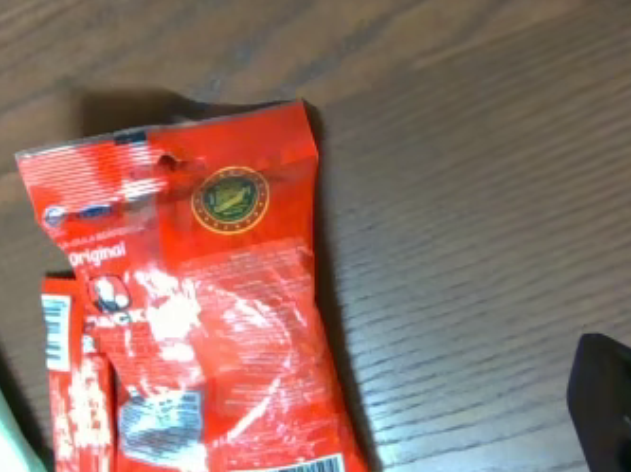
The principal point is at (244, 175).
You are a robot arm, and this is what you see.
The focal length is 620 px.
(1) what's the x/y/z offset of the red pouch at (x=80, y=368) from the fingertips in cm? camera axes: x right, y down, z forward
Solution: (-7.2, 5.0, 17.5)
